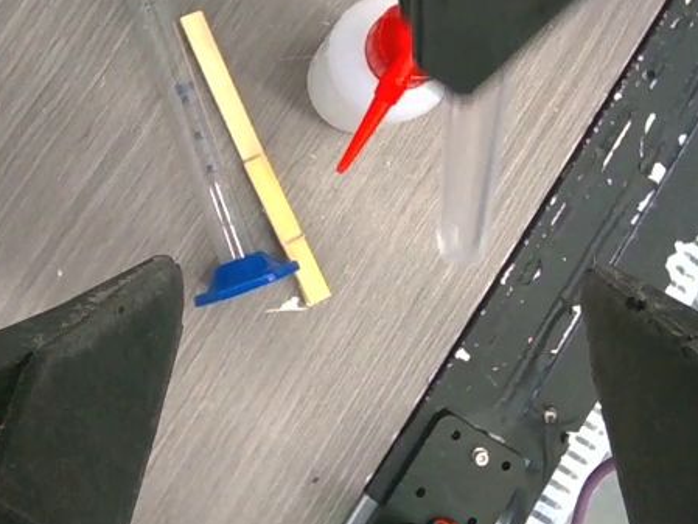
### What left-right shift would put the TCP in line with the wooden stick at pixel (316,291)?
About 0.040 metres left.

### How far forward is the wooden stick at pixel (316,291), measured from the fingertips along where the gripper points?
0.119 metres along the approach axis.

